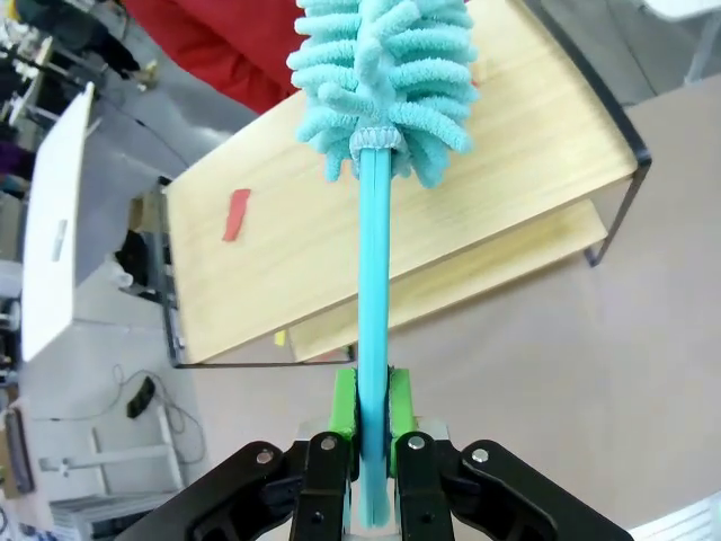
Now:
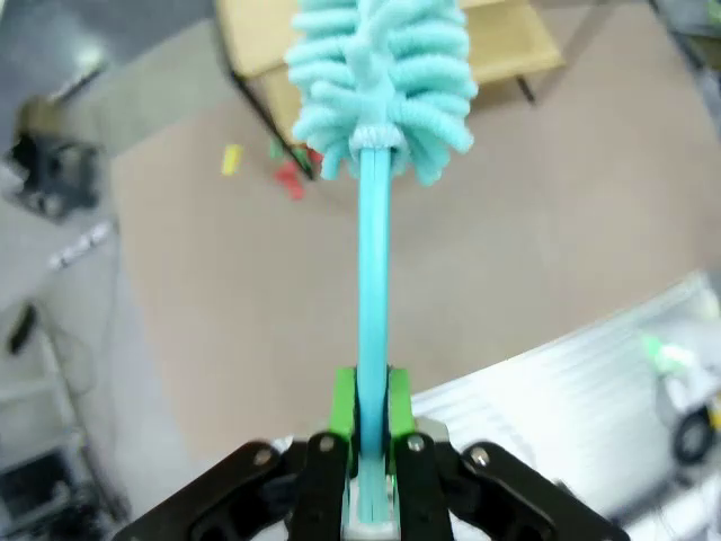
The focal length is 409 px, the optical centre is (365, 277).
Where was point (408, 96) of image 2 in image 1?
moved
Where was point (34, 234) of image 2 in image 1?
[153, 315]
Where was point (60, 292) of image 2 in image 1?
[176, 372]
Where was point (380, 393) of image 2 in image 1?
moved
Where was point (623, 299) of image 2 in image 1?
[679, 494]
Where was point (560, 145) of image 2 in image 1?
[627, 317]
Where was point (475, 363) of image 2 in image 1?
out of view
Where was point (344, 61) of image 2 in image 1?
moved
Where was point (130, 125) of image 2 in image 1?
hidden
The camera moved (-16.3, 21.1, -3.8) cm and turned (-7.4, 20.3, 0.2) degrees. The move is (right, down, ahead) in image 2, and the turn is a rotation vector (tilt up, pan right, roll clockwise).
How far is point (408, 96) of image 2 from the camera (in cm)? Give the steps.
In image 1: it moved, so can't triangulate
Estimated depth ≈ 12.0 cm
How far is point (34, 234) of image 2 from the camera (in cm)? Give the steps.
In image 1: (153, 315)
Lens distortion: too large to triangulate
Estimated depth ≈ 166.8 cm
